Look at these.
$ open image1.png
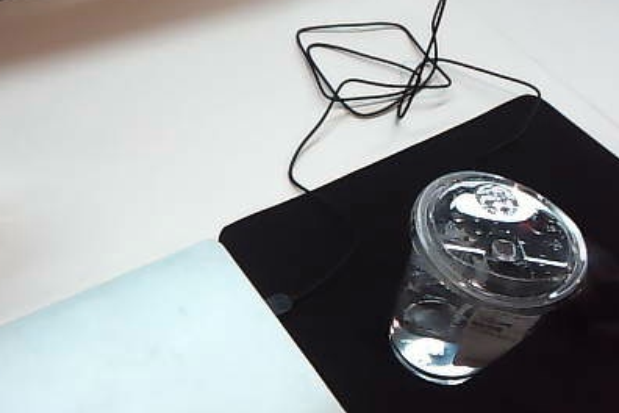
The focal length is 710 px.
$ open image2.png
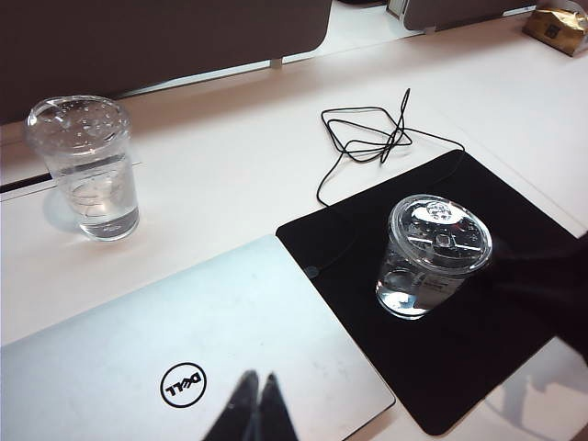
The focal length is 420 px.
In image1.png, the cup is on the right.
